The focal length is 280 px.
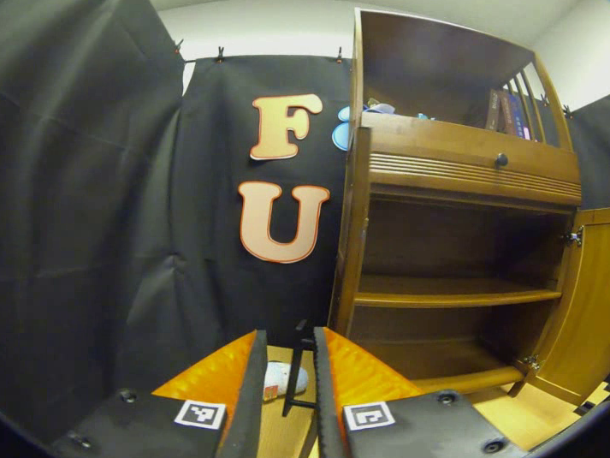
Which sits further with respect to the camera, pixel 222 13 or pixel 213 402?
pixel 222 13

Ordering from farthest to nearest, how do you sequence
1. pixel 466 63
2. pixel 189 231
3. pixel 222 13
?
pixel 222 13 > pixel 189 231 > pixel 466 63

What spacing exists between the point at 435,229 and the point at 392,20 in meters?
0.712

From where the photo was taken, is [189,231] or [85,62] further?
[189,231]

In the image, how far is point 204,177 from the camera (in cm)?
98.3

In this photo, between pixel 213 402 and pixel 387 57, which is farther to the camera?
pixel 387 57

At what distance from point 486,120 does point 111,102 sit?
1101 millimetres

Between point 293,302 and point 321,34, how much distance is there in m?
1.645

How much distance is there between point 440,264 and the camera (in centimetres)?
76.5

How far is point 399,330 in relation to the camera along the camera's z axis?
799 mm

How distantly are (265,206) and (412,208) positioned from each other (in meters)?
0.493

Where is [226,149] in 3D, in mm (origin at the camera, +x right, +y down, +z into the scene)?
(-305, -347, 987)

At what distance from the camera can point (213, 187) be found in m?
0.996

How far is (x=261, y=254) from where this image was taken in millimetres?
962

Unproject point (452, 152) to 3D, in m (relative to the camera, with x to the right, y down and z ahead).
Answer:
(0.268, -0.149, 0.426)

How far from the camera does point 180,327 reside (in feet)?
2.917

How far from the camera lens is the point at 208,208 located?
3.261ft

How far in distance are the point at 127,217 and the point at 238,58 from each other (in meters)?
0.963

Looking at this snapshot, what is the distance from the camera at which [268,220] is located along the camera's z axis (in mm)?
950

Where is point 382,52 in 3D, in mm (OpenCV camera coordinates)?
(262, -634, 682)

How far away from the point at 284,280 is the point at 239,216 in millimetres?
310

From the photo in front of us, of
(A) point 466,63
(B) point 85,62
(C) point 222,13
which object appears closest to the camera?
(B) point 85,62

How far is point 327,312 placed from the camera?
0.970 m
